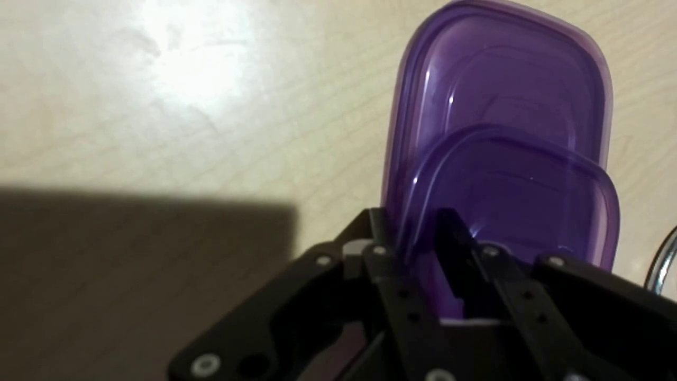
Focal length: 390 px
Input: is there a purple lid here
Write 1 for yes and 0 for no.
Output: 1
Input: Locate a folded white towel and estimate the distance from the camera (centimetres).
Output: folded white towel not found
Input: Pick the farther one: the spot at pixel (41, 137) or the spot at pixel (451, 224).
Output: spot at pixel (451, 224)
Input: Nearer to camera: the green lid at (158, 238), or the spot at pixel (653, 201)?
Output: not found
